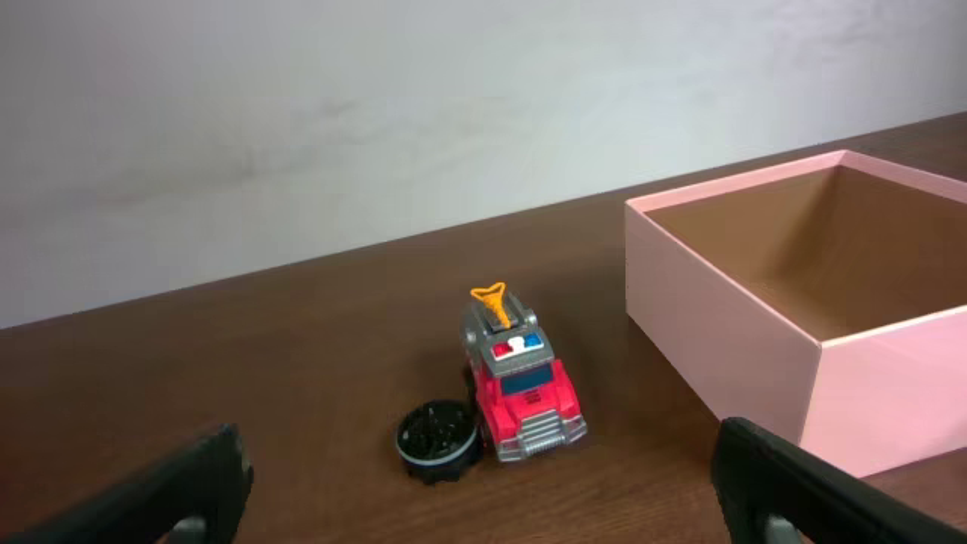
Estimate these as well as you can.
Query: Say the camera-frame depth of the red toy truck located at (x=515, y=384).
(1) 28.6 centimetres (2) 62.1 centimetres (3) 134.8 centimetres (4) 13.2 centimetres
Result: 1
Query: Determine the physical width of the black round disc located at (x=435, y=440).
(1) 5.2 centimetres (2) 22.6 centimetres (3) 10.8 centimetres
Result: 1
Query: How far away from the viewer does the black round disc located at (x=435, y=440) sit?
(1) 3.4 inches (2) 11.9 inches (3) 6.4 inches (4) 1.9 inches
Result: 2
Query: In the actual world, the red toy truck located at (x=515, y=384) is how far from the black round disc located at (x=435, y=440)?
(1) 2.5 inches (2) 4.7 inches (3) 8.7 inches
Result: 1
